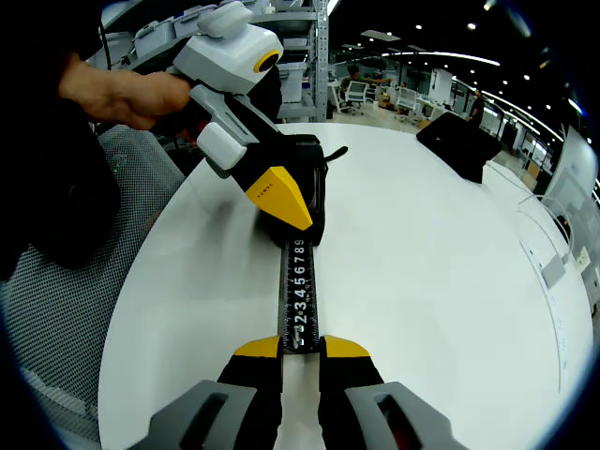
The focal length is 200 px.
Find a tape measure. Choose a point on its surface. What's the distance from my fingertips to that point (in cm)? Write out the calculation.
Where the fingertips would meet: at (308, 328), depth ~ 12.5 cm
Tape measure: at (298, 322), depth ~ 11.6 cm
Forward = object depth - fingertip depth = 11.6 - 12.5 = -0.9 cm
Right of the fingertips ~ -0.6 cm
Down from the fingertips ~ -0.9 cm
Distance = sqrt(forward**2 + right**2 + down**2) = sqrt((-0.9)**2 + (-0.6)**2 + (-0.9)**2) = 1.4 cm
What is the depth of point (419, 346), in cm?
11.8
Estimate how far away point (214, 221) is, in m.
0.212
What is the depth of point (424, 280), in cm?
15.7
